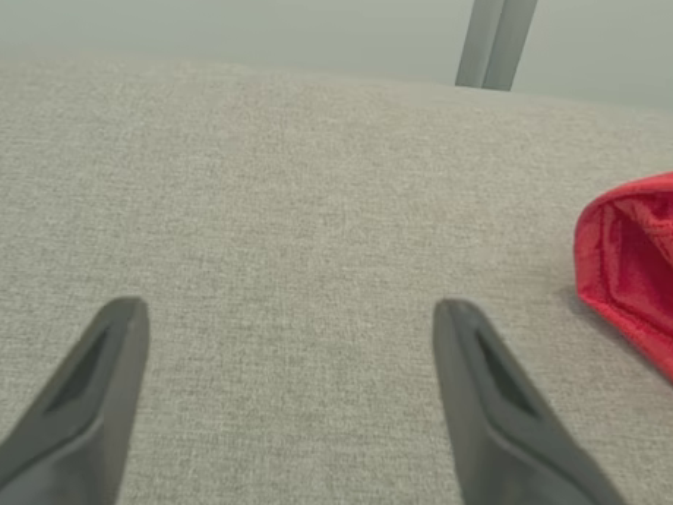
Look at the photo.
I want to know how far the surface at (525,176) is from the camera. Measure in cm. about 36.9 centimetres
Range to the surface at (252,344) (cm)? about 24.4 centimetres
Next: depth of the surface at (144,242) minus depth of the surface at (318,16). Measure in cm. about -49.0 centimetres
